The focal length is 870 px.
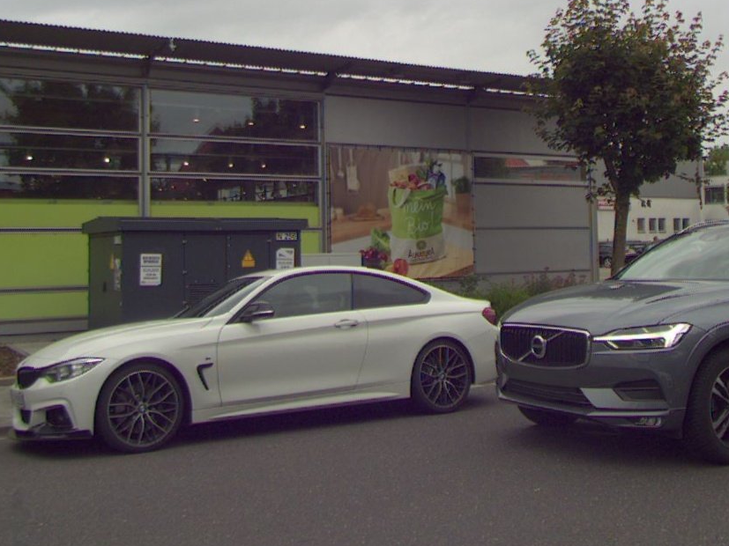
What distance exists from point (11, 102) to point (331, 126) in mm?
6918

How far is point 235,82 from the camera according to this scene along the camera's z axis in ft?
55.0

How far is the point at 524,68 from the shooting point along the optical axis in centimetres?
1726

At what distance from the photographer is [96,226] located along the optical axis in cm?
1320

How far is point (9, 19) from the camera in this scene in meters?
13.7

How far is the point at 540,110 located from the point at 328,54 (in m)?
4.63

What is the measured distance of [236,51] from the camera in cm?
1643

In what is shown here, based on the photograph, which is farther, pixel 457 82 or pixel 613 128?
pixel 457 82

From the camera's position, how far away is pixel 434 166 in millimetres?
19271

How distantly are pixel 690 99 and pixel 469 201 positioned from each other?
204 inches

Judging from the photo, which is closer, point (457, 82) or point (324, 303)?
point (324, 303)

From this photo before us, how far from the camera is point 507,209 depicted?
67.1 ft

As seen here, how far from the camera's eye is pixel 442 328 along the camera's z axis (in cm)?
817

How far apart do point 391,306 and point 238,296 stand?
1.43 m

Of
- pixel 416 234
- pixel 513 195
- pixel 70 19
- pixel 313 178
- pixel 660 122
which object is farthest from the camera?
pixel 513 195

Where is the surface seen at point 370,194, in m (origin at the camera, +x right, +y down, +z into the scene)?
(0.13, -1.62, 18.38)

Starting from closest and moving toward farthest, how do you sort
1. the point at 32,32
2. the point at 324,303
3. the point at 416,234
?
the point at 324,303, the point at 32,32, the point at 416,234

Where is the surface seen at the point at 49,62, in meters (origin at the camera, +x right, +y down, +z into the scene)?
(-5.54, -3.55, 14.97)

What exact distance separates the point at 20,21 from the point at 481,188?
10.5 metres

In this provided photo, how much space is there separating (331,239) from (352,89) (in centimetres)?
313

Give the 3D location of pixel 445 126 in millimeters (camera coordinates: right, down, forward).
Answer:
(1838, -3210, 19496)

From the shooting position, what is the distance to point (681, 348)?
18.5 feet

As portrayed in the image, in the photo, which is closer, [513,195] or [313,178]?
[313,178]
